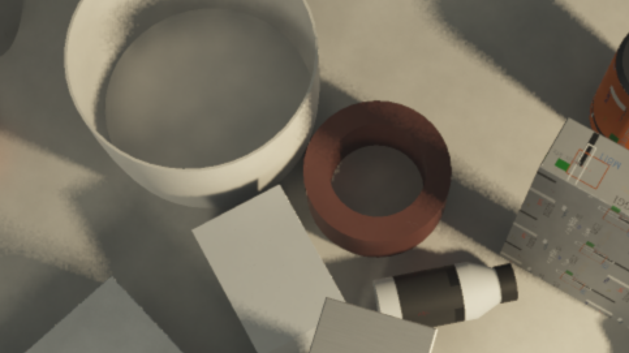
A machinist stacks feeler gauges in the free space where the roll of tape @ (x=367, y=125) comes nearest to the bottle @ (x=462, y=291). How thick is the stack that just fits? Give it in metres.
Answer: 0.02
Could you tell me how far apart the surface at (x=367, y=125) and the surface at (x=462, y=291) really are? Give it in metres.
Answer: 0.15
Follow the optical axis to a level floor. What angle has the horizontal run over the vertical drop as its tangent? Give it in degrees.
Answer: 19
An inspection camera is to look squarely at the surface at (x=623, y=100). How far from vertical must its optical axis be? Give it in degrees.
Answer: 90
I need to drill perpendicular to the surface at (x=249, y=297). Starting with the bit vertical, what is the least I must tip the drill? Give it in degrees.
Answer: 0
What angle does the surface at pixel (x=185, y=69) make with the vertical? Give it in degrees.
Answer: 90
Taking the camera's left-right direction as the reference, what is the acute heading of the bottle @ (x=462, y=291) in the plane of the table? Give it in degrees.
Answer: 11
